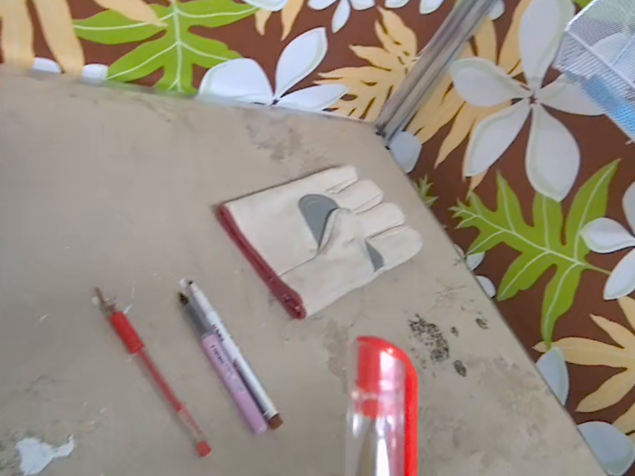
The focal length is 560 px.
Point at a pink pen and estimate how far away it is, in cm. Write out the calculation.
Location: (230, 385)
Opposite edges: (184, 294), (261, 433)
Size in the image = sqrt((261 - 184)^2 + (433 - 294)^2) = 159 px
Actual size: about 11.8 cm
Distance from the camera = focal length * actual size / size in the image = 560 * 11.8 / 159 = 41.6 cm
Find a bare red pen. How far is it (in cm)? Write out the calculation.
Location: (152, 371)
Opposite edges: (98, 289), (206, 456)
Size in the image = sqrt((206 - 98)^2 + (456 - 289)^2) = 199 px
Actual size: about 13.8 cm
Distance from the camera = focal length * actual size / size in the image = 560 * 13.8 / 199 = 38.8 cm
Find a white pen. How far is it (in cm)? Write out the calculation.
Location: (222, 330)
Opposite edges: (186, 280), (279, 427)
Size in the image = sqrt((279 - 186)^2 + (427 - 280)^2) = 174 px
Actual size: about 13.3 cm
Distance from the camera = focal length * actual size / size in the image = 560 * 13.3 / 174 = 42.8 cm
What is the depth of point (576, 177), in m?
0.723
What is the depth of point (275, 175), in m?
0.624
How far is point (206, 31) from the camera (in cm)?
61.1
